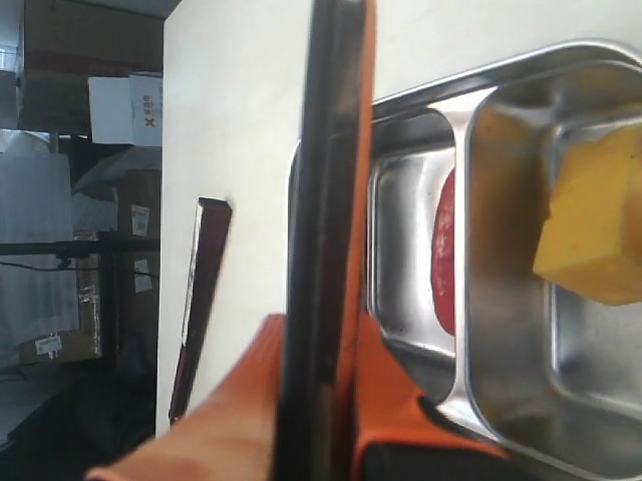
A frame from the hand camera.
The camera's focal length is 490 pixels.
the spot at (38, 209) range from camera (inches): 72.7
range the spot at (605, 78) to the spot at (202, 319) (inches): 20.9
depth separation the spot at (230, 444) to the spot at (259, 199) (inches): 17.1
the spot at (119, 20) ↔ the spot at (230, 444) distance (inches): 73.3
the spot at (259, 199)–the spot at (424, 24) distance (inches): 9.9
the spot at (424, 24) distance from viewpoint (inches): 12.1
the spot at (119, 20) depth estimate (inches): 65.5
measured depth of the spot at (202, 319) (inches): 24.3
